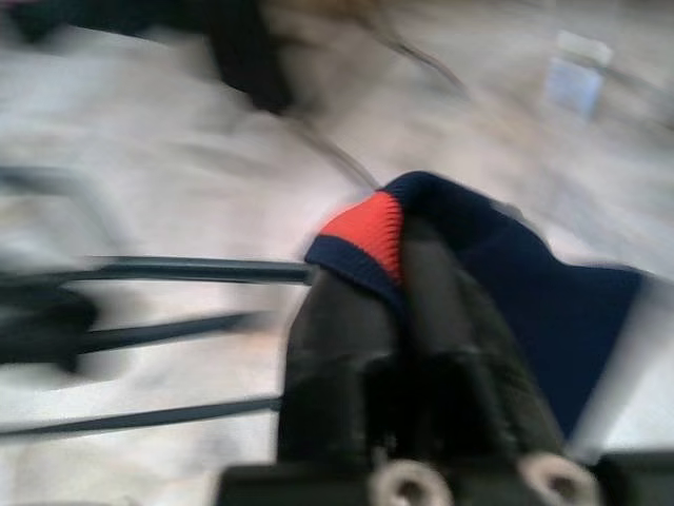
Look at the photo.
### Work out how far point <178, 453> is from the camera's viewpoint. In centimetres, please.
~87.1 cm

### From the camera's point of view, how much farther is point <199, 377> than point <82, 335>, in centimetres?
~66.0 cm

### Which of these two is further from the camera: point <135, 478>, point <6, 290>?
Point <135, 478>

